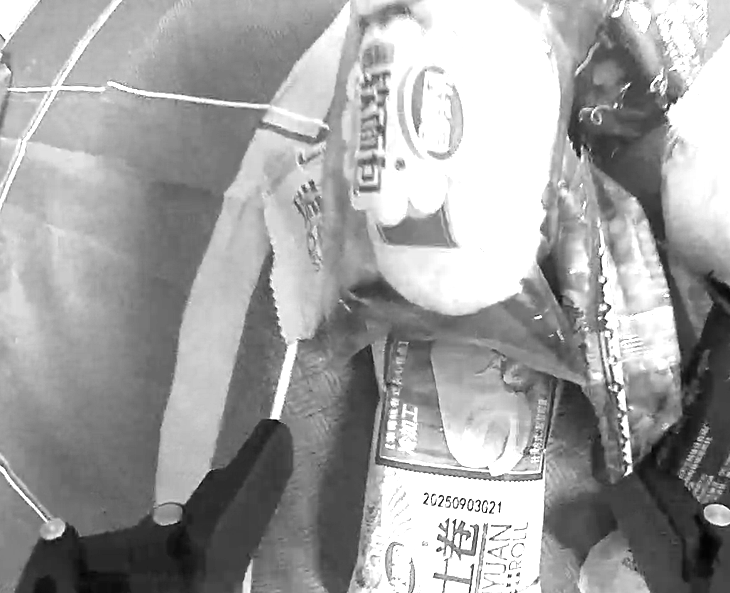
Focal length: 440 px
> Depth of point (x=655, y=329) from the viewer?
76 mm
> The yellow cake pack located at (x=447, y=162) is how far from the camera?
74 mm
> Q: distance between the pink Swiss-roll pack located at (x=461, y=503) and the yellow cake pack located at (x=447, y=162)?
78 mm
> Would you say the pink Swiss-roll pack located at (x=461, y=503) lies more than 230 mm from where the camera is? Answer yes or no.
no
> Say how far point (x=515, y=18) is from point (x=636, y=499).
106 mm
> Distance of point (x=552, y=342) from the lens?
82 mm
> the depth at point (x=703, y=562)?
50 mm
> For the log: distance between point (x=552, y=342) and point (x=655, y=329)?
23 mm
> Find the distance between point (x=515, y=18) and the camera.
71 mm
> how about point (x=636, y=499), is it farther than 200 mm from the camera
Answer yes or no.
no
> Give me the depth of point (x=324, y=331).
143 mm
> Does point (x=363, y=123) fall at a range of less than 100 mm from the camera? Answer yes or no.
yes
